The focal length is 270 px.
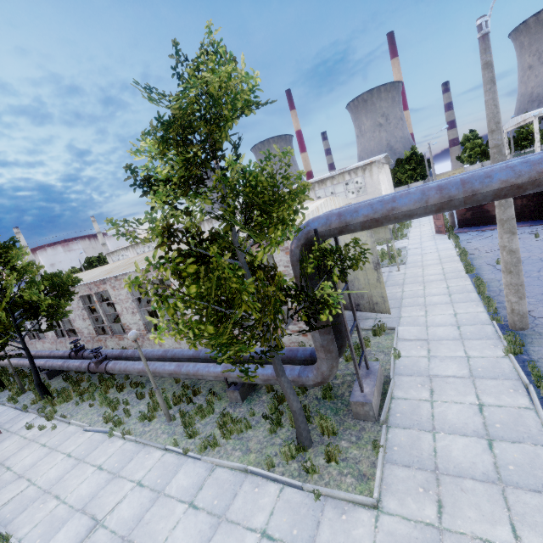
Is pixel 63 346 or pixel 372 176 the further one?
pixel 372 176

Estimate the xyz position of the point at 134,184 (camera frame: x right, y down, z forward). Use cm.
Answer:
(-285, -181, 564)

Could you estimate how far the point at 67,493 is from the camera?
7625 mm

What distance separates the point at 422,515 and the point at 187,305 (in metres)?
5.52

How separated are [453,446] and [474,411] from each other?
48.1 inches

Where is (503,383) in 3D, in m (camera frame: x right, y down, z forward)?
(5.91, 2.86, 6.91)

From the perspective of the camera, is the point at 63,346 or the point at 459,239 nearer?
the point at 459,239

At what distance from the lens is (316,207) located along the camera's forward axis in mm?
12961

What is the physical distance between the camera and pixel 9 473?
924 cm

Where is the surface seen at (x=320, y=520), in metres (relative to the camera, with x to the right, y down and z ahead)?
(0.93, 4.73, 5.15)

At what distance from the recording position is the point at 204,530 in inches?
220

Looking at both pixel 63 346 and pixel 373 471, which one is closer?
pixel 373 471

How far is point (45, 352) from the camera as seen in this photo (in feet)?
61.6

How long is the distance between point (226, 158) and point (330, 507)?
696cm

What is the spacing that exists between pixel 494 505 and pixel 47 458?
12.8 meters

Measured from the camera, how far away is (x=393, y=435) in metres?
6.41

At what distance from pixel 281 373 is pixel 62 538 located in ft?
20.8

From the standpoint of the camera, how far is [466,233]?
844 inches

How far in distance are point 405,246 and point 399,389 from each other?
1755cm

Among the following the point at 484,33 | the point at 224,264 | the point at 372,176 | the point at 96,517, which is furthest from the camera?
the point at 372,176

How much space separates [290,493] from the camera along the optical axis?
5809mm

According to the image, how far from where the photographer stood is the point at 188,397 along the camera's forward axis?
33.0 feet

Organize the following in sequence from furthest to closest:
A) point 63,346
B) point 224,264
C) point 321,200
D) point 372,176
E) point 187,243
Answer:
point 372,176, point 63,346, point 321,200, point 187,243, point 224,264
